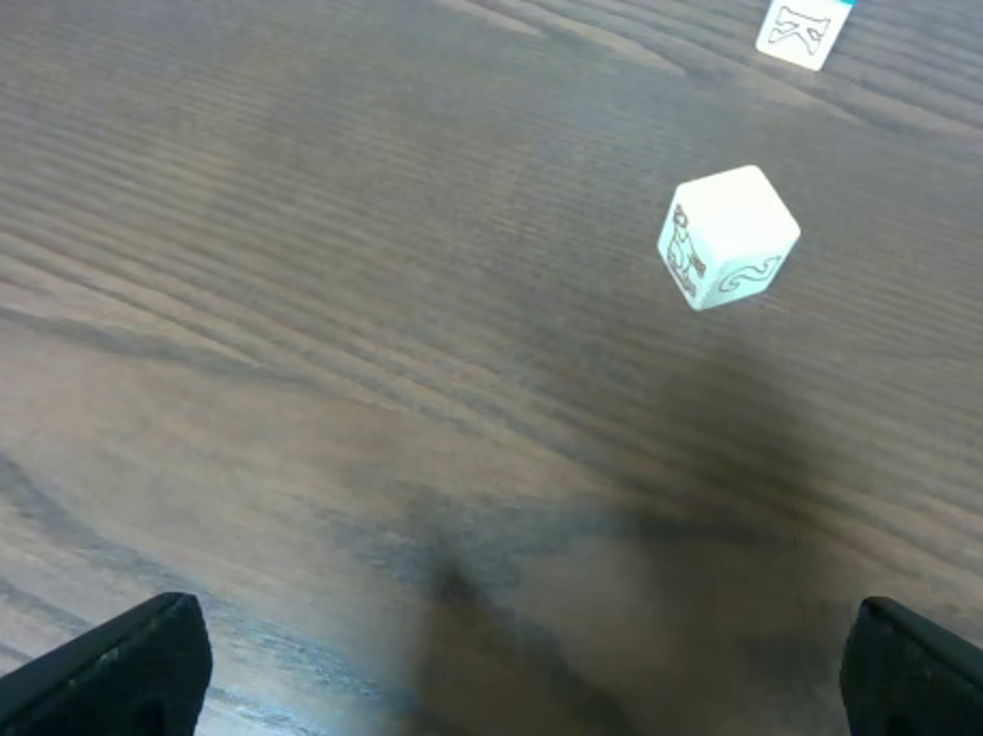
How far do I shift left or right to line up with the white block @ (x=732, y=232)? 2.5 inches to the right
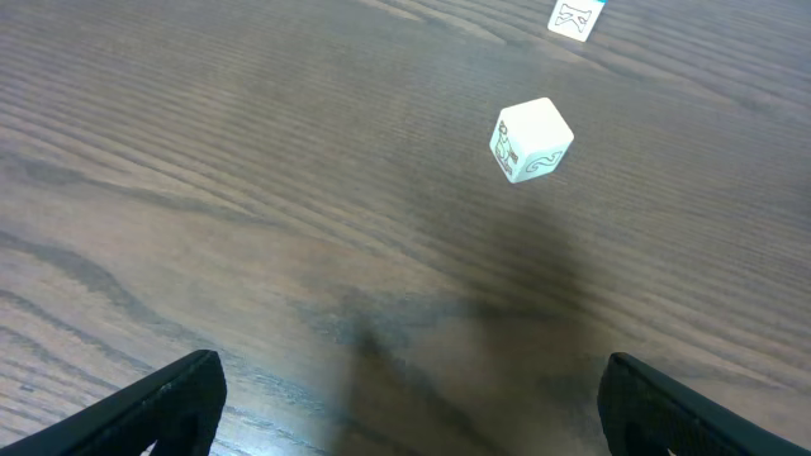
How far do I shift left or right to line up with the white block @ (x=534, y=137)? 2.5 inches to the right
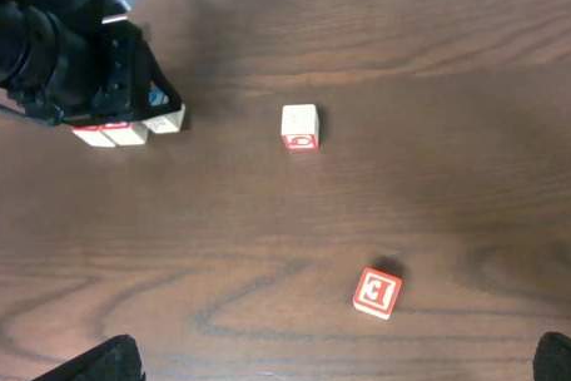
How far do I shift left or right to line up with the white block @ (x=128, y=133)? 7.9 inches to the left
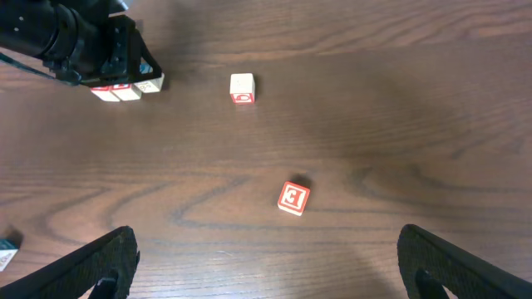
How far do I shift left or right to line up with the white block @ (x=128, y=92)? 7.9 inches to the left
